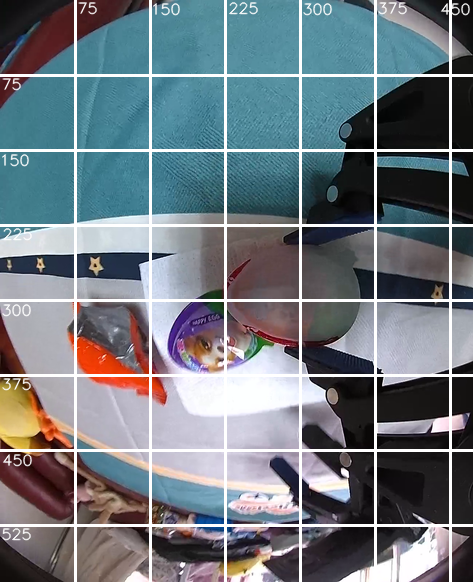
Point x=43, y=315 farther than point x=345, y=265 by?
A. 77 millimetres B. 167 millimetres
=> A
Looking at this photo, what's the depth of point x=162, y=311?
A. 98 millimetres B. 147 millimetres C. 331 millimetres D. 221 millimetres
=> B
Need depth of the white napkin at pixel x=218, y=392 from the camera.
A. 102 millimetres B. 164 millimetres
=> B
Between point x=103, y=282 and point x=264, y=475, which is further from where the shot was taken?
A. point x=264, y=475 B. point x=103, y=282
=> A
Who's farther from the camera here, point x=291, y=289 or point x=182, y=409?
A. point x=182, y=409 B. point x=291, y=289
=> A
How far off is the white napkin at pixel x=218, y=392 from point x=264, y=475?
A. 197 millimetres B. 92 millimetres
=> A
